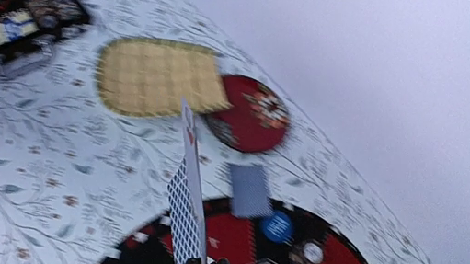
Operator: Along the viewing direction, how far away is the woven tray?
Robot: 0.517 m.
Operator: What would you say the width of the woven tray is?
Robot: 0.199 m.
